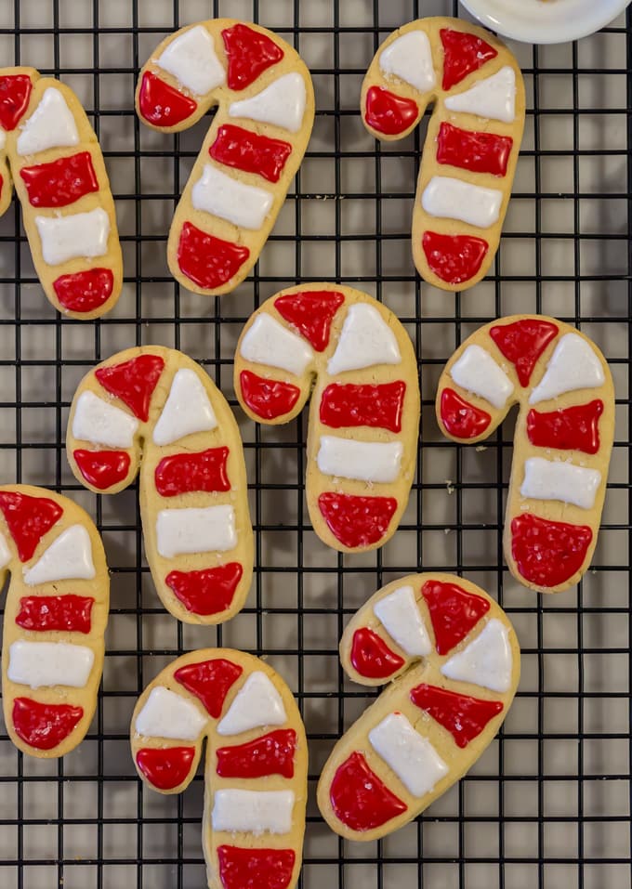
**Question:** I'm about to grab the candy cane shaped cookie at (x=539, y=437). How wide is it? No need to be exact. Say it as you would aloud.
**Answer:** Six centimetres

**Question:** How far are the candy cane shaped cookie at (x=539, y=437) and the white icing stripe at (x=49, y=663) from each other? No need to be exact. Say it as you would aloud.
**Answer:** Eighteen centimetres

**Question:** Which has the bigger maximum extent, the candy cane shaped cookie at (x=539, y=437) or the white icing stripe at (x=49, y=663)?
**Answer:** The candy cane shaped cookie

